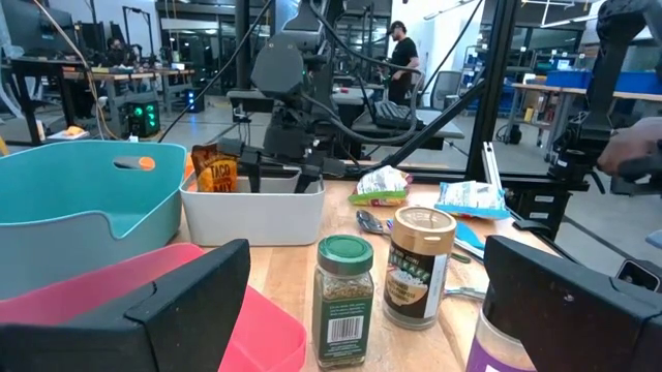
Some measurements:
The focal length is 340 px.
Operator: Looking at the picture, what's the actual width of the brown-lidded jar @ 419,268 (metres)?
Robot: about 0.054 m
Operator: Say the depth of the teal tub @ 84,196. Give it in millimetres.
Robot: about 491 mm
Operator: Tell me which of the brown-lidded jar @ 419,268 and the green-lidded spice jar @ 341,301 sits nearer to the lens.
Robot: the green-lidded spice jar
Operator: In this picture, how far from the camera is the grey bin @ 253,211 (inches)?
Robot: about 17.2 in
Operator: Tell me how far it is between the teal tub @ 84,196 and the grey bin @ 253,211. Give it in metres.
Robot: about 0.272 m
